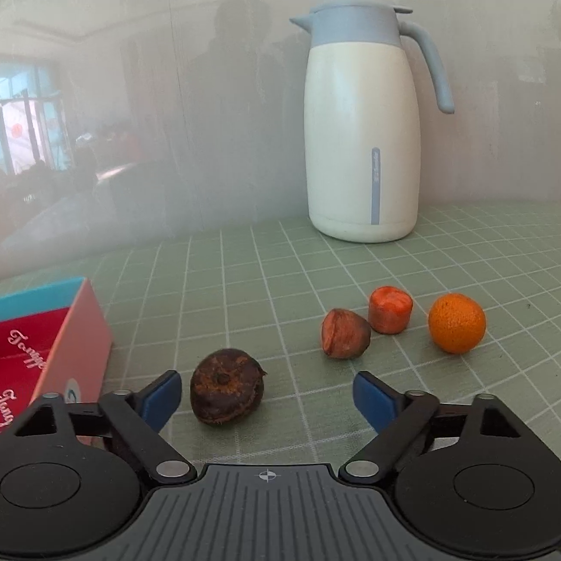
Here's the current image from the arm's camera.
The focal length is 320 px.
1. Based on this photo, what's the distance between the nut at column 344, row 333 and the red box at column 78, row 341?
Straight line: 15.7 cm.
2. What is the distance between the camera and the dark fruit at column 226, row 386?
The camera is 15.9 cm from the dark fruit at column 226, row 386.
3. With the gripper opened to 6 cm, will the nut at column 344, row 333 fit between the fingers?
Yes
